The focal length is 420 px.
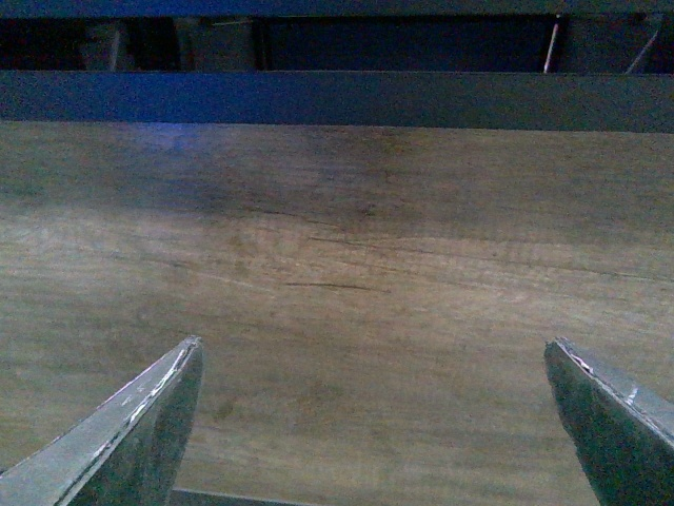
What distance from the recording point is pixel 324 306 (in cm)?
32.8

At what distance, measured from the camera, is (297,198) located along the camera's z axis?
11.51 inches

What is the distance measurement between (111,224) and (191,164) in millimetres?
85

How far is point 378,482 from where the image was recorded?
420 millimetres

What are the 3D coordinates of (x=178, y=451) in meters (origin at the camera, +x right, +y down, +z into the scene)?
(-0.034, 0.041, 0.088)

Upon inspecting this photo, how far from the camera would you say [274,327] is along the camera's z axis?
0.343 metres

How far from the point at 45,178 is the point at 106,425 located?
0.309 metres

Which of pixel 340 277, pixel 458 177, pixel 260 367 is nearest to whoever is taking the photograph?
pixel 458 177

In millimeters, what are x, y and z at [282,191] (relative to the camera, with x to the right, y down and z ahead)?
(-38, -46, 291)

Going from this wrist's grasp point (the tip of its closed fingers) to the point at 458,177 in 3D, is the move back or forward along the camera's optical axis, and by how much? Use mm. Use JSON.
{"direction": "forward", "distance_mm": 172}

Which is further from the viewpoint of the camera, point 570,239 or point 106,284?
point 106,284

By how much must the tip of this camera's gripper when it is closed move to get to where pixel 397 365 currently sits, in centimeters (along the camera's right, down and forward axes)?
(4.2, 6.6, 24.5)

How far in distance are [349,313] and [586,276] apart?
171mm

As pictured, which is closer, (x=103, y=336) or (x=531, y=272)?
(x=531, y=272)

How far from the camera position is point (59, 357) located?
0.385m

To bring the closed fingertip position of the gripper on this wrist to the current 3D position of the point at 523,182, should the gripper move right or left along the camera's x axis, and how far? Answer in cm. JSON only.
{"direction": "right", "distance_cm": 11.2}

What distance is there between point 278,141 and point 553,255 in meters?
0.202

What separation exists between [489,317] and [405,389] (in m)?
0.097

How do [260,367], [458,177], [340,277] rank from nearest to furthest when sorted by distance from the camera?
[458,177] < [340,277] < [260,367]

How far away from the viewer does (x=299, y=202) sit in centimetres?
29.3

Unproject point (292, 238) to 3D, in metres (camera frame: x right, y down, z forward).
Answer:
(-0.033, -0.014, 0.306)

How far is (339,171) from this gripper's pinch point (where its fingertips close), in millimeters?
197

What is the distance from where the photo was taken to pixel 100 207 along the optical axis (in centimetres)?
31.3

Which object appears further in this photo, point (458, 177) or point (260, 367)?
point (260, 367)

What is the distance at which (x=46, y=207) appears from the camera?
0.318m

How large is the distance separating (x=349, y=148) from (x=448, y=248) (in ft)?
0.320

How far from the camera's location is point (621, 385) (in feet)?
0.260
